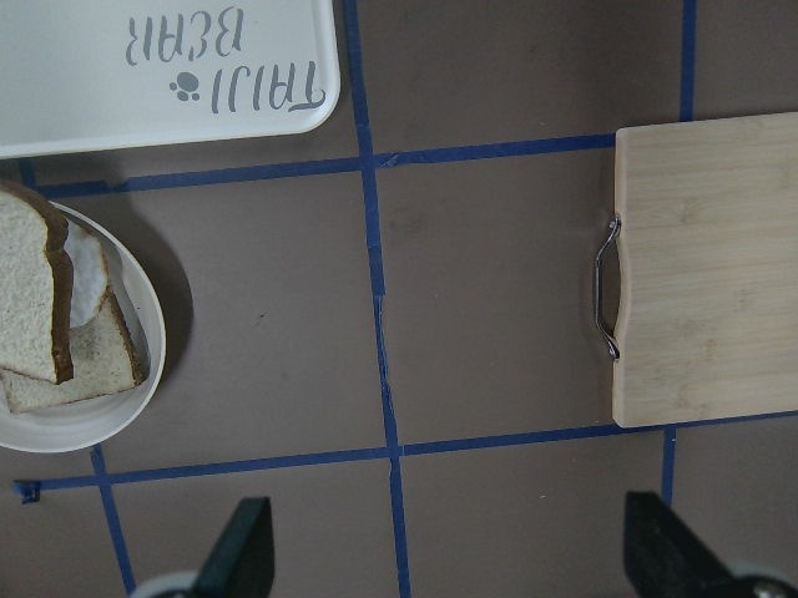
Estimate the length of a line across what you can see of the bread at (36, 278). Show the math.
Physical size ≈ 12.9 cm
Opposite edges: (36, 194), (36, 378)
Size in pixels = 378 − 194 = 184 px
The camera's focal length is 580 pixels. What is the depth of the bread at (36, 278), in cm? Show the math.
Depth = focal length × physical size ÷ size in pixels = 580 × 12.9 ÷ 184 = 40.7 cm
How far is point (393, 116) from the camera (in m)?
0.416
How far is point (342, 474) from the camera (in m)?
0.493
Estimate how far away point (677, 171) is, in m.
0.420
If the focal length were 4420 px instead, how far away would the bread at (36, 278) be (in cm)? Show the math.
Depth = focal length × physical size ÷ size in pixels = 4420 × 12.9 ÷ 184 = 309.9 cm
